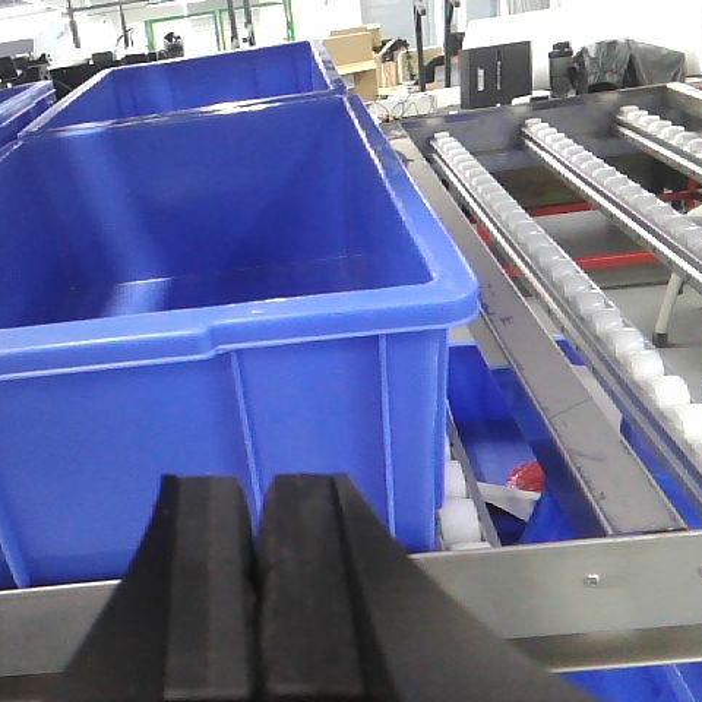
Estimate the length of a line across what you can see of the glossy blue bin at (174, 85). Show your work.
True size ≈ 34.2 cm
Edge pixels: (65, 99), (332, 66)
Size in pixels = √((332 - 65)² + (99 - 66)²) = 269 px
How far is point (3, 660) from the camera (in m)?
0.398
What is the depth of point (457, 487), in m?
0.460
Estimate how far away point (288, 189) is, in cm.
75.7
